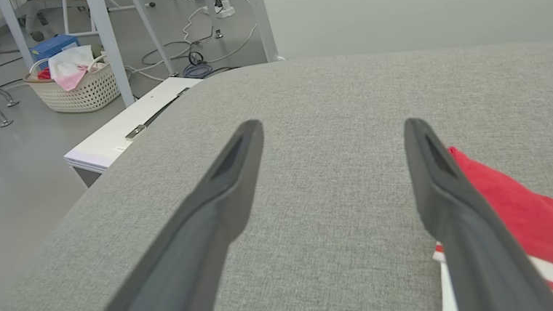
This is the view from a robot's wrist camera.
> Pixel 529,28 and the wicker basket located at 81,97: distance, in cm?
137.9 cm
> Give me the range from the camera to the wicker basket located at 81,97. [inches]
52.3 in
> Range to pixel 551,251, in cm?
16.9 cm
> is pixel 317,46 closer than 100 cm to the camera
Yes
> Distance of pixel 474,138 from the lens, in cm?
26.4 cm
